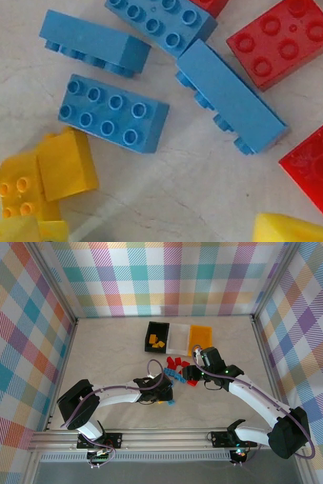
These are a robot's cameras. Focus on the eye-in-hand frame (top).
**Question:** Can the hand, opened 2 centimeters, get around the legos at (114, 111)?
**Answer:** no

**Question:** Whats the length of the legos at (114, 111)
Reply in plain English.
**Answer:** In the real world, the longest dimension of the legos at (114, 111) is about 6.5 centimeters.

